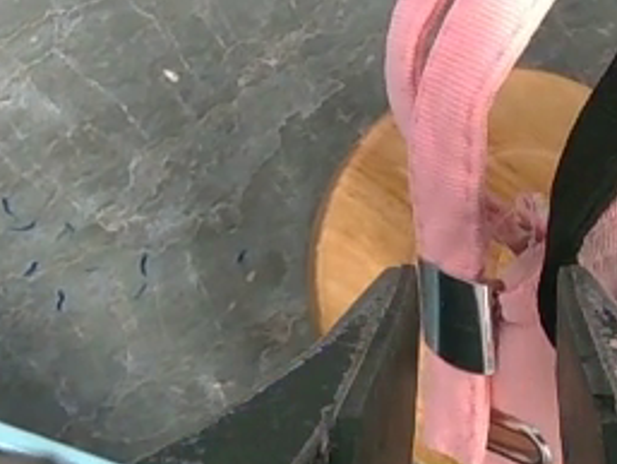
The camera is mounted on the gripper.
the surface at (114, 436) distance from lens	324 millimeters
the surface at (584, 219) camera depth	139 millimeters
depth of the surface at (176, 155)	336 millimeters
